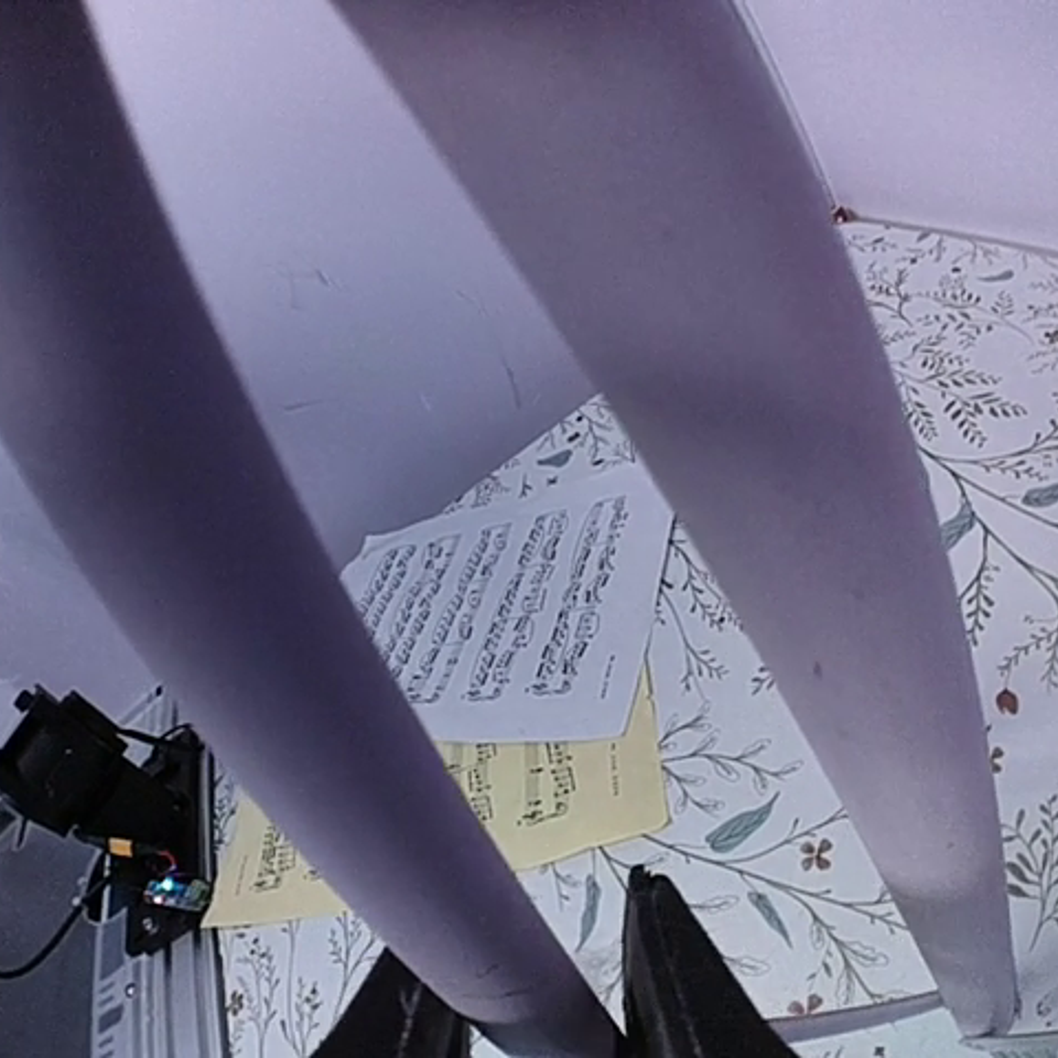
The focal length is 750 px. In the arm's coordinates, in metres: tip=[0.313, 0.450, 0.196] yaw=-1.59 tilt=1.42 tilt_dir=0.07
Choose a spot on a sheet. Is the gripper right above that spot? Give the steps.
Sheet: at (547, 799)
Going straight down, the gripper lands: below the image
Gap right in the image ≈ -0.099 m
Gap up in the image ≈ 0.158 m
Image right, in the arm's axes = (cos(yaw), sin(yaw)) = (cos(-1.59), sin(-1.59)) = (-0.019, -1.000)
Image up, in the arm's axes = (-sin(yaw), cos(yaw)) = (1.000, -0.019)
Move = gap right × image right + gap up × image up = -0.099 × (-0.019, -1.000) + 0.158 × (1.000, -0.019) = (0.160, 0.096) m
Goal = tip + move = (0.313, 0.450) + (0.160, 0.096) = (0.473, 0.546) m
Length of the move = √(0.160² + 0.096²) = 0.187 m
Lined up (within 0.02 m)? 0.187 ≥ 0.02, so no
